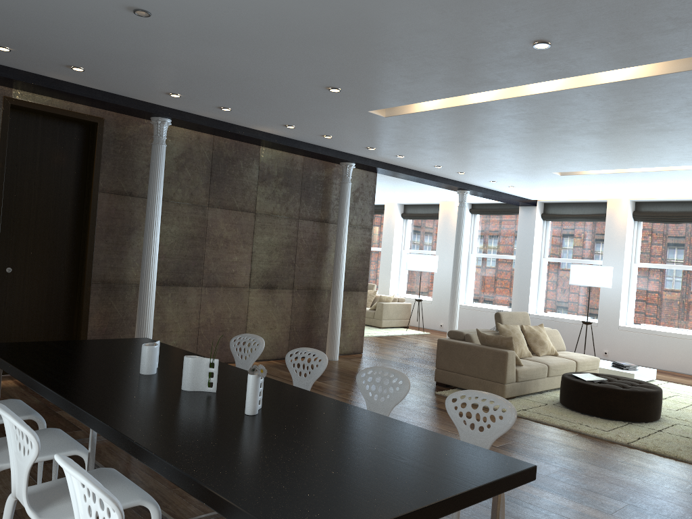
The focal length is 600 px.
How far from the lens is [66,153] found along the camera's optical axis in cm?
652

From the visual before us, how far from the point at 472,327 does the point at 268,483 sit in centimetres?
1176

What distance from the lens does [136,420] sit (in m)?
2.54

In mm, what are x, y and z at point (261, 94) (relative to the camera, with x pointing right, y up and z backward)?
(-815, 1582, -5762)

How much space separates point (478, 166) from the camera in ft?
28.8

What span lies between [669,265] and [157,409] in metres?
10.5

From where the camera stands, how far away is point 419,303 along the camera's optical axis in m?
14.4

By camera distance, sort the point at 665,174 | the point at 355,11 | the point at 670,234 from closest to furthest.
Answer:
the point at 355,11, the point at 665,174, the point at 670,234

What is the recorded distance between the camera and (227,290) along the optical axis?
25.5 ft

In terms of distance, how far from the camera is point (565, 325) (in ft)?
38.6

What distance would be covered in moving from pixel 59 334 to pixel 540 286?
9.36 metres

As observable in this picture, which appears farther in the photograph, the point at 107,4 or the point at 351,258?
the point at 351,258

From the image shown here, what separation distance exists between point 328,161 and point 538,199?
5.28 m

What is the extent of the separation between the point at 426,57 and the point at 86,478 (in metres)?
3.64

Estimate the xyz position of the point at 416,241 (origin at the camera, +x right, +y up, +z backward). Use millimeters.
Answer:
(1772, 449, -15037)

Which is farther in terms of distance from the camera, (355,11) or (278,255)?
(278,255)

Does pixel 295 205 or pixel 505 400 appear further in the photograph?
pixel 295 205

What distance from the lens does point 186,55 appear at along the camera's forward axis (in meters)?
4.76

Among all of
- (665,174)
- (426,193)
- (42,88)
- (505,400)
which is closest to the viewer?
(505,400)

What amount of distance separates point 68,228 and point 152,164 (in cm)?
115

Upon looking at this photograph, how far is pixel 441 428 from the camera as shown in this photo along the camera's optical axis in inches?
218

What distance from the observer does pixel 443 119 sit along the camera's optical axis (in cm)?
614

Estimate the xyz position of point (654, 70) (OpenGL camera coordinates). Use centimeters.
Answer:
(225, 138, -436)
